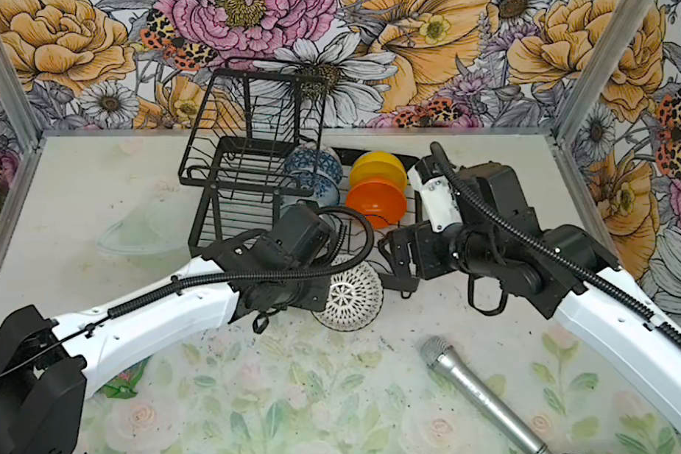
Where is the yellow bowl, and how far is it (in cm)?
(373, 163), 105.1 cm
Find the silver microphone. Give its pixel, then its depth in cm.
(440, 354), 87.2 cm
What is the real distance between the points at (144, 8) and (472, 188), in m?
0.727
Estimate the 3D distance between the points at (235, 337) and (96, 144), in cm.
56.5
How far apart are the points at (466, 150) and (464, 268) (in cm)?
63.5
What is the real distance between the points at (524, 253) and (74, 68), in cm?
95.0
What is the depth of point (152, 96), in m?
1.204
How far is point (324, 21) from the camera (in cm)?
107.2
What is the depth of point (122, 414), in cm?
85.2
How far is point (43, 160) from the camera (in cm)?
120.5
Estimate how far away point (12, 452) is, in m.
0.440
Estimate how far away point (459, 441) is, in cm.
83.3
